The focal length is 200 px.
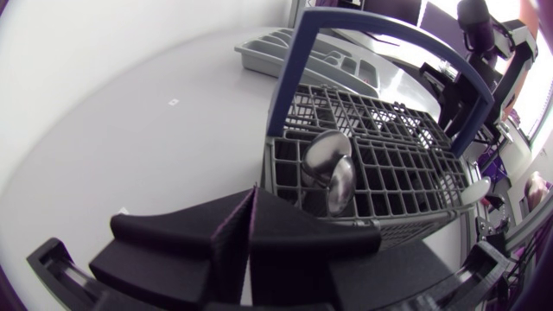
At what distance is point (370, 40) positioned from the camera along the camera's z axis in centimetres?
100.7

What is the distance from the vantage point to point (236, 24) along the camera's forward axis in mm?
808

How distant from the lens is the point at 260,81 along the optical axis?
425mm

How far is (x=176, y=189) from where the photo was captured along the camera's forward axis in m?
0.226

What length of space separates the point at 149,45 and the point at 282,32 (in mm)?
440

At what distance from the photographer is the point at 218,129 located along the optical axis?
12.13 inches

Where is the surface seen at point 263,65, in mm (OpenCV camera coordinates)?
(-10, -174, 427)

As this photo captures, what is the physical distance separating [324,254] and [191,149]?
270 millimetres

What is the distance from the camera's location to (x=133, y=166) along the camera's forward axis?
0.237 m

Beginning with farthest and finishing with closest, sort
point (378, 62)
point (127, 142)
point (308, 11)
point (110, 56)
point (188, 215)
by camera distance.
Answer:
point (378, 62)
point (110, 56)
point (127, 142)
point (308, 11)
point (188, 215)

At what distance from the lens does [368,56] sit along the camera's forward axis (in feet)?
2.342

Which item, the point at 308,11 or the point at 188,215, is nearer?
the point at 188,215

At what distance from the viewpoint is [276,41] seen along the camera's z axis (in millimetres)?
510

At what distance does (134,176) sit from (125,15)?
0.451 m

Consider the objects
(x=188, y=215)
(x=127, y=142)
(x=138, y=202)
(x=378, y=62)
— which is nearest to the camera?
(x=188, y=215)

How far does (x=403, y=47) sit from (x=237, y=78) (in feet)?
4.985

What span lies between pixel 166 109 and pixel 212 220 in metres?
0.339

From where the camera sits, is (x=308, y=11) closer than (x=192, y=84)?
Yes

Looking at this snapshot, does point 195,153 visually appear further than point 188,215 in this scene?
Yes

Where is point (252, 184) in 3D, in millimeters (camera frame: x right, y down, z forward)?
(-20, 56, 246)

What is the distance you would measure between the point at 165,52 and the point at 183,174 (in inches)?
19.18

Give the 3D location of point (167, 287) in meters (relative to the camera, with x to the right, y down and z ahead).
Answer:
(-0.019, 0.027, 0.025)

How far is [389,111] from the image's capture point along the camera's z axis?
0.200 meters
